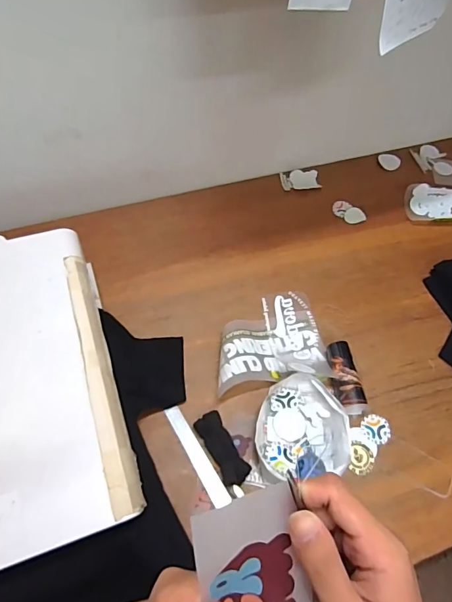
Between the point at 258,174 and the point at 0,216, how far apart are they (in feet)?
2.112

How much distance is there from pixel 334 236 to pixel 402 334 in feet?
0.964

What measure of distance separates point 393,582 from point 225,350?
60.3 centimetres

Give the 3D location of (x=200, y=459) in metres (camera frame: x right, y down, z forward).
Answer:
(-0.044, 0.281, 0.735)

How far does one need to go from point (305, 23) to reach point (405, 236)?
53.7 cm

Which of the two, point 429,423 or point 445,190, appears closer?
point 429,423

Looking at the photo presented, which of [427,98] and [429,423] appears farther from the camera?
[427,98]

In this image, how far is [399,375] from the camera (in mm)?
845

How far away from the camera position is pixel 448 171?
1.170m

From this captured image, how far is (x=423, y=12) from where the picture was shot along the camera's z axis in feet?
1.759

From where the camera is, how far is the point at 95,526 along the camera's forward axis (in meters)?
0.534

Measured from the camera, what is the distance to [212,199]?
1086 millimetres

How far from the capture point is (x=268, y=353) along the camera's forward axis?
0.834 m

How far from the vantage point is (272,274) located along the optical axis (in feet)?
3.125

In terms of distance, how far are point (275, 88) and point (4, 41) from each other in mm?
573

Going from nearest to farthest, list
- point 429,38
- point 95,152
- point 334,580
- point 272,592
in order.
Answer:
point 334,580 < point 272,592 < point 95,152 < point 429,38

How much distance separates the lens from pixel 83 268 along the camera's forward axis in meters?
0.746

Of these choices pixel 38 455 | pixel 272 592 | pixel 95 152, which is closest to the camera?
pixel 272 592

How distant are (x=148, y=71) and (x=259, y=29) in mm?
261

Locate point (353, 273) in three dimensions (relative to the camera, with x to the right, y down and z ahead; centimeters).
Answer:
(29.5, -6.4, 95.9)

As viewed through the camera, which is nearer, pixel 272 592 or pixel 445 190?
pixel 272 592

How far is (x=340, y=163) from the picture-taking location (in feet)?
3.803

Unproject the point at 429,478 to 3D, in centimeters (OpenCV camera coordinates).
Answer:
(36.7, 32.0, 73.9)
